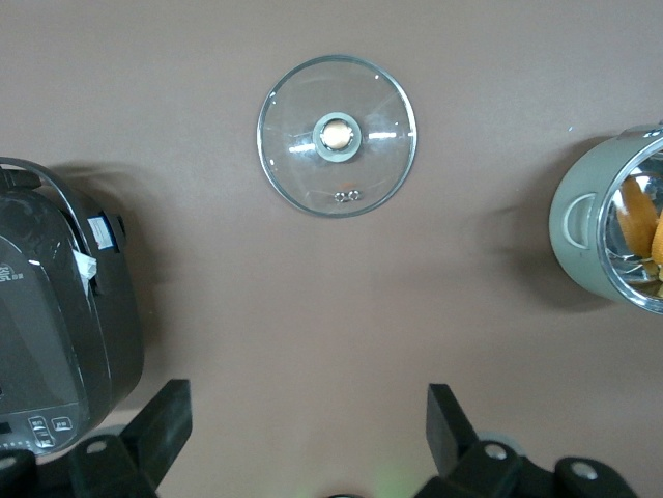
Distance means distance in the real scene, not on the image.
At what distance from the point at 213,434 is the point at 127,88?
583 mm

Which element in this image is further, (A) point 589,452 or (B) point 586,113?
(A) point 589,452

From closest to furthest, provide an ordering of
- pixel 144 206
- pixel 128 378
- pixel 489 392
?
pixel 128 378 → pixel 144 206 → pixel 489 392

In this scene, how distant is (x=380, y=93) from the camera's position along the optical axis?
603 mm

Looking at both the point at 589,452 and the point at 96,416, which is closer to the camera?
the point at 96,416

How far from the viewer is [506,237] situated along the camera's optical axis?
63.7 cm

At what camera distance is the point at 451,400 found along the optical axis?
137mm

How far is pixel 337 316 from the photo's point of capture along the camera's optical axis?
661 millimetres

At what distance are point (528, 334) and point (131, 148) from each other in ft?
2.313

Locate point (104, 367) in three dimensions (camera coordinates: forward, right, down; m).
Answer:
(0.517, -0.299, 0.148)

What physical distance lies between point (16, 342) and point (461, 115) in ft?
2.186

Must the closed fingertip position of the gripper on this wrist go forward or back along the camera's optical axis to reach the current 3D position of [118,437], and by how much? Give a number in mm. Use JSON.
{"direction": "back", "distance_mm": 49}

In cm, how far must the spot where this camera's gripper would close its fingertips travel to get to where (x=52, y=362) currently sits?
46.1

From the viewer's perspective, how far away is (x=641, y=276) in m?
0.565

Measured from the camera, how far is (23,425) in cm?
49.6

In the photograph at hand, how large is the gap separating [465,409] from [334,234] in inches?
14.79

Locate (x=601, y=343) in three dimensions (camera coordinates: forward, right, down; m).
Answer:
(0.665, 0.445, 0.151)

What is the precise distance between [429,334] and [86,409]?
1.640 feet

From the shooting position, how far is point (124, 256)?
602 mm

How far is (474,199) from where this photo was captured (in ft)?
2.059

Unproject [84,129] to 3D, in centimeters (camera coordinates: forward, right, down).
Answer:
(61.4, -38.6, -19.2)

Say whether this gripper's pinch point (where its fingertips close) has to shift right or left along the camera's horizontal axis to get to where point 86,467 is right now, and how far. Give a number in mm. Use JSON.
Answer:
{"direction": "left", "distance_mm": 49}

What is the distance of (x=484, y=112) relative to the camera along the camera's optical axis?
606 mm

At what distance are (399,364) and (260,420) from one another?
0.852 feet

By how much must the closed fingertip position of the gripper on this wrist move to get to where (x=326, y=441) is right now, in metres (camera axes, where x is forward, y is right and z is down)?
(0.535, -0.004, 0.266)

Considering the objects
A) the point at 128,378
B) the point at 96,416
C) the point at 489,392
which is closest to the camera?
the point at 96,416

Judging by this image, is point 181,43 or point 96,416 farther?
point 181,43
